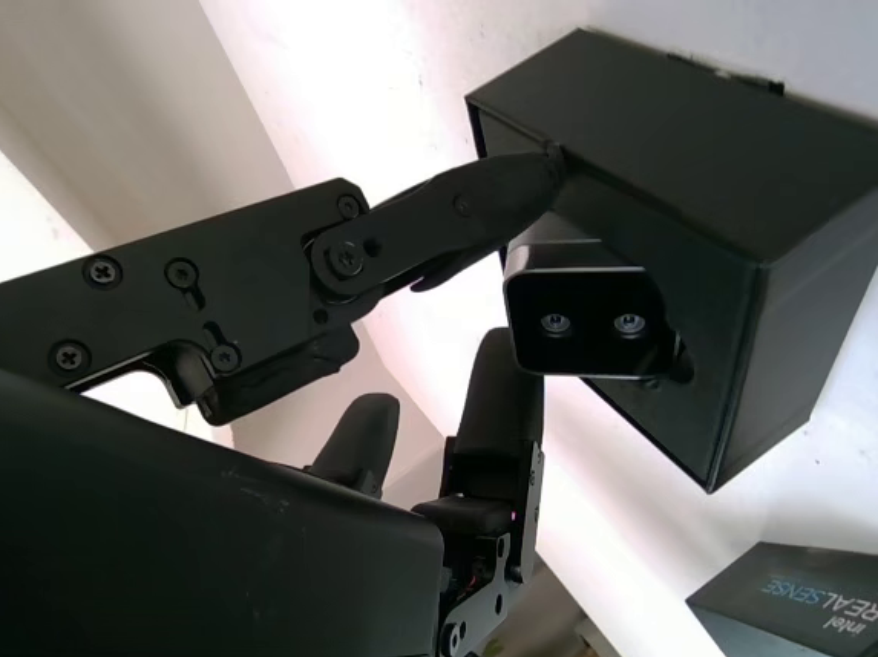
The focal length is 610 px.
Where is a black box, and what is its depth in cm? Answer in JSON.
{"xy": [733, 187], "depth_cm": 10.4}
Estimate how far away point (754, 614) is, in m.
0.194
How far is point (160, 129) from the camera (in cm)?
90.4
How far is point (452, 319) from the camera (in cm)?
42.8
